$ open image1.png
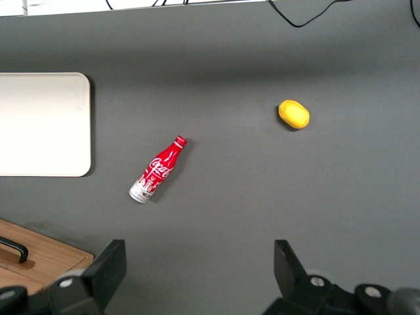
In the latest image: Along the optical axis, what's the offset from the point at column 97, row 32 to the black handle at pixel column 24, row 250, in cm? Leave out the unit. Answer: -9.4
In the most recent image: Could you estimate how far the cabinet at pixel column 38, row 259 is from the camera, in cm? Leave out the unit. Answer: 57.4
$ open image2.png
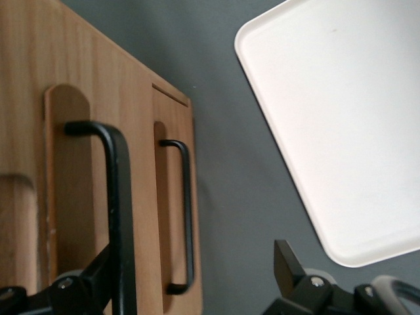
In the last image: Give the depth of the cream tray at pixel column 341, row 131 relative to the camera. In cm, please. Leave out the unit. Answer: 35.3
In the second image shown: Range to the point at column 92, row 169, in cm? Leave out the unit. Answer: 16.7
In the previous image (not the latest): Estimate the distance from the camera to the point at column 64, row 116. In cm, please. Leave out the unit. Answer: 65.5
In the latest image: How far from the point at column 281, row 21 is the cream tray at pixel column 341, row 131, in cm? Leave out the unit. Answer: 18.5
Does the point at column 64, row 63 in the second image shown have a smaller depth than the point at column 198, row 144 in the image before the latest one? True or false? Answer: True
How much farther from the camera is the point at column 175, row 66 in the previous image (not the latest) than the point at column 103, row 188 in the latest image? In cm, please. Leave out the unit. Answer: 47.1
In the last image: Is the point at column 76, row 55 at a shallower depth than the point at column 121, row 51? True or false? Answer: True
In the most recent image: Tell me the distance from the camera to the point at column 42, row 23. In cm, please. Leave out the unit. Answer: 14.2
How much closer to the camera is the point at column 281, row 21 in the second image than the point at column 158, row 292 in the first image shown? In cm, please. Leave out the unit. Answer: 29.0
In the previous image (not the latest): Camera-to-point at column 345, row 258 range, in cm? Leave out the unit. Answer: 65.3
